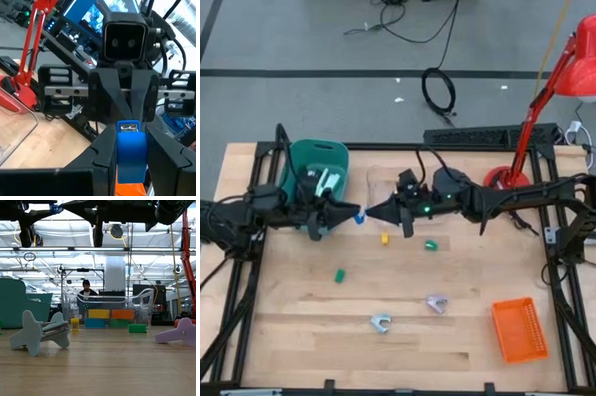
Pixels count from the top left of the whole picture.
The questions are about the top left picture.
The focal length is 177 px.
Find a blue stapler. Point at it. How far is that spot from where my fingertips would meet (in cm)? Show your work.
Where the fingertips would meet: pixel (129, 130), depth ≈ 11.0 cm
Blue stapler: pixel (130, 150), depth ≈ 9.5 cm
Forward = object depth - fingertip depth = 9.5 - 11.0 = -1.5 cm
Right of the fingertips ≈ -0.1 cm
Down from the fingertips ≈ 0.8 cm
Straight-line distance = √(forward² + right² + down²) = √((-1.5)² + (-0.1)² + 0.8²) = 1.7 cm
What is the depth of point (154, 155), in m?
0.08
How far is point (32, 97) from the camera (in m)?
0.57
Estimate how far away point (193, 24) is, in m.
3.67
